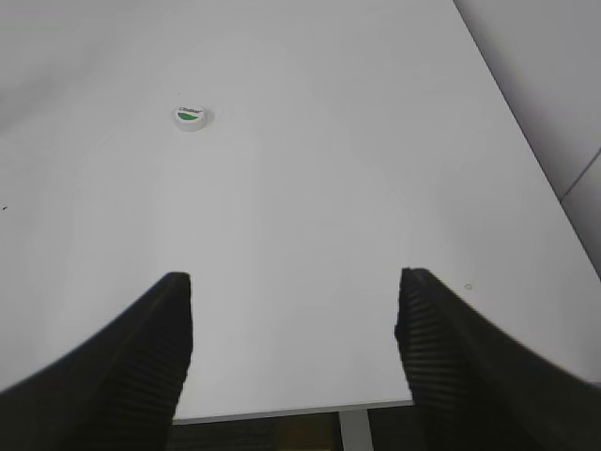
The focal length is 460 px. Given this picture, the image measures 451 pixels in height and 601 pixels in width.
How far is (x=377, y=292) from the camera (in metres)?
0.330

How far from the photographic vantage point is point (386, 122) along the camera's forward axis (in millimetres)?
439

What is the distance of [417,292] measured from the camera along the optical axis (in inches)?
4.14

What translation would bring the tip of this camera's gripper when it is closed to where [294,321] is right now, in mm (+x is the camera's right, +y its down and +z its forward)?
(-5, 52, 194)

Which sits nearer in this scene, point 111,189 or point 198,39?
point 111,189

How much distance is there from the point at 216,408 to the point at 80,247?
0.516ft

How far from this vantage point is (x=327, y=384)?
0.960ft

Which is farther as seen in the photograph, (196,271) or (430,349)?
(196,271)

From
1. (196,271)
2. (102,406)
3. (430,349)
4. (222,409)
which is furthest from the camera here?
(196,271)

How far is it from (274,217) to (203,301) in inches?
3.41

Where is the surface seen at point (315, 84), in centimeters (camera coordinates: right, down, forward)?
(1.2, -12.6, 46.9)

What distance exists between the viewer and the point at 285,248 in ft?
1.148

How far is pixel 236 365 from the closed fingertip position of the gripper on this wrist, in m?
0.196

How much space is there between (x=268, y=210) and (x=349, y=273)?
84 mm

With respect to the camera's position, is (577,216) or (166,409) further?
(577,216)

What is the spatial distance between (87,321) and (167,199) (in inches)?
4.32

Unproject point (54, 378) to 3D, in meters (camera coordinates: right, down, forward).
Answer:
(-0.039, 0.027, 0.074)

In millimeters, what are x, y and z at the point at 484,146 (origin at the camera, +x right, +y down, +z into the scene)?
(168, -58, 430)

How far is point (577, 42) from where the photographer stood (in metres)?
0.410

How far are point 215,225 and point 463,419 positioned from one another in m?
0.295

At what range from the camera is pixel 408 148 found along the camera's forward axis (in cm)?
42.0

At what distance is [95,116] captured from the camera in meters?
0.427

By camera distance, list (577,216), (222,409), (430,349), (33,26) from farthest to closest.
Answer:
(33,26)
(577,216)
(222,409)
(430,349)

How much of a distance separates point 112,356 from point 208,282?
0.254 m

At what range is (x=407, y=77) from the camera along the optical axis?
485 millimetres

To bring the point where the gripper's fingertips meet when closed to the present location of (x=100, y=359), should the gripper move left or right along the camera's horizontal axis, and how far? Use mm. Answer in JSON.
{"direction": "left", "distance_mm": 33}

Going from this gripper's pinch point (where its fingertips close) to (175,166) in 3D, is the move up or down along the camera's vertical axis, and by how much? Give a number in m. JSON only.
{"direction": "up", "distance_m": 0.061}
